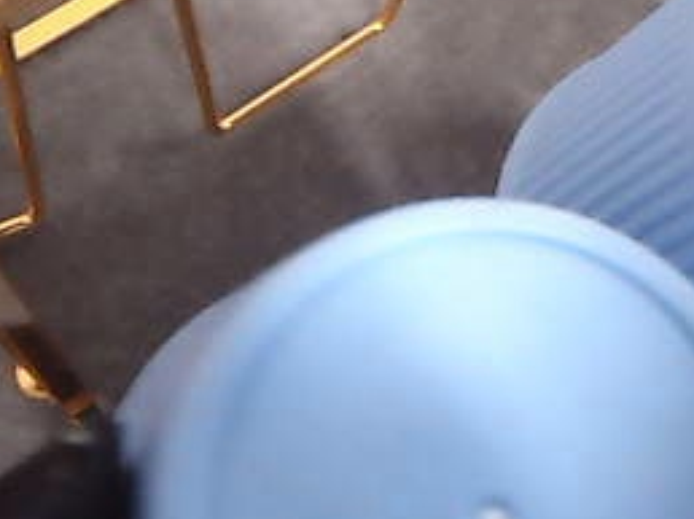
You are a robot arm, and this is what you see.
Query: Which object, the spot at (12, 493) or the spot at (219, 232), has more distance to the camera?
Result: The spot at (219, 232), it's more distant.
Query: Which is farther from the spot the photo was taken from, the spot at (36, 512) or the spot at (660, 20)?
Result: It would be the spot at (660, 20).
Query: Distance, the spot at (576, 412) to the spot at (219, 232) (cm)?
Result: ~16.1 centimeters
